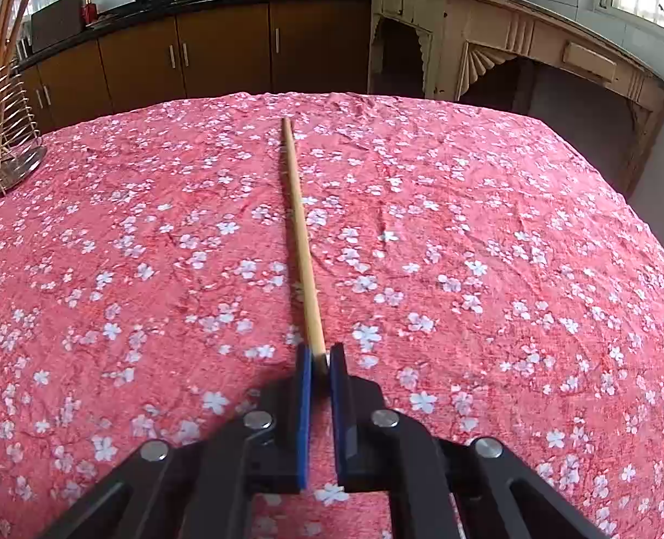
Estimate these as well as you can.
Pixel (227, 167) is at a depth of 23 centimetres.
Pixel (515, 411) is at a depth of 11 centimetres.
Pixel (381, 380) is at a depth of 12 centimetres.
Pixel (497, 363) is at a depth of 13 centimetres.
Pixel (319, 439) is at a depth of 11 centimetres.
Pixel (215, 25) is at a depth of 96 centimetres.
